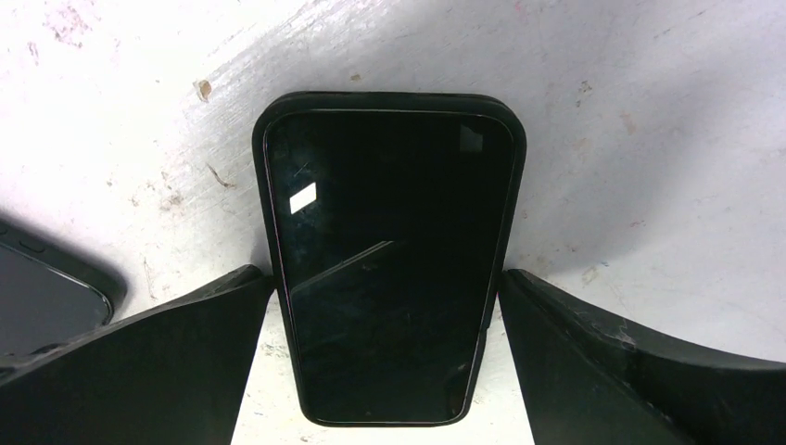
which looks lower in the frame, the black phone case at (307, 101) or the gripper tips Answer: the gripper tips
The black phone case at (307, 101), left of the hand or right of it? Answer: left
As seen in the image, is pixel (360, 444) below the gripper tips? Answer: yes
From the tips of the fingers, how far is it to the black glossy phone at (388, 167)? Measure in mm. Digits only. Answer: 48
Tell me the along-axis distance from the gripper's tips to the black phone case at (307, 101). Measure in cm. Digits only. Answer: 1.1
